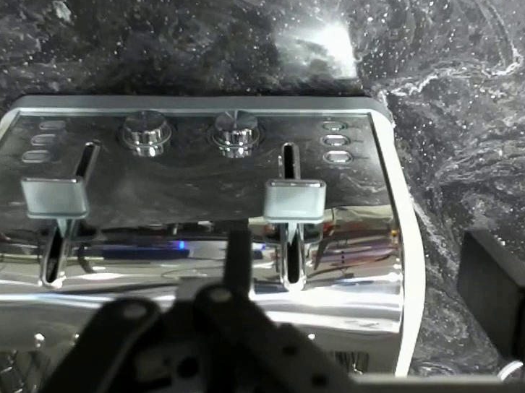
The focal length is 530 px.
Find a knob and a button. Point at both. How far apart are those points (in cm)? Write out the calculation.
Knob: at (236, 132), depth ≈ 32.2 cm
Button: at (338, 156), depth ≈ 32.8 cm
Difference across the image ≈ 6.5 cm
Depth difference = 32.8 - 32.2 = 0.6 cm
Distance = sqrt(difference across the image^2 + depth difference^2) = sqrt(6.5^2 + 0.6^2) = 6.5 cm
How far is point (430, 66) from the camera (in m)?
0.371
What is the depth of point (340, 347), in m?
0.279
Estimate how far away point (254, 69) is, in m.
0.368
